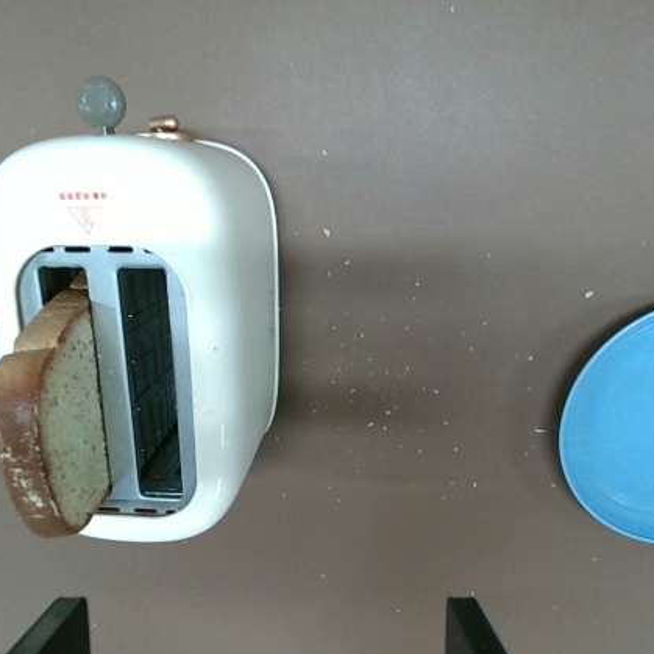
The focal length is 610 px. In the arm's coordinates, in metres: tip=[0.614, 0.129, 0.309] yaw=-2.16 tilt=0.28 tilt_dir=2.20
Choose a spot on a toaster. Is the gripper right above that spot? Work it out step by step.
Toaster: at (202, 311)
Going straight down, the gripper lands at: (335, 318)
Offset right in the picture: about -0.057 m
Offset up in the picture: about 0.045 m
Picture right, in the arm's axes = (cos(yaw), sin(yaw)) = (cos(-2.16), sin(-2.16)) = (-0.556, -0.831)
Picture up, in the arm's axes = (-sin(yaw), cos(yaw)) = (0.831, -0.556)
Move = offset right * picture right + offset up * picture up = -0.057 * (-0.556, -0.831) + 0.045 * (0.831, -0.556) = (0.069, 0.022) m
New position = tip + move = (0.614, 0.129) + (0.069, 0.022) = (0.683, 0.151) m
Length of the move = sqrt(0.069^2 + 0.022^2) = 0.072 m
Lined up (within 0.02 m)? 0.072 >= 0.02, so no
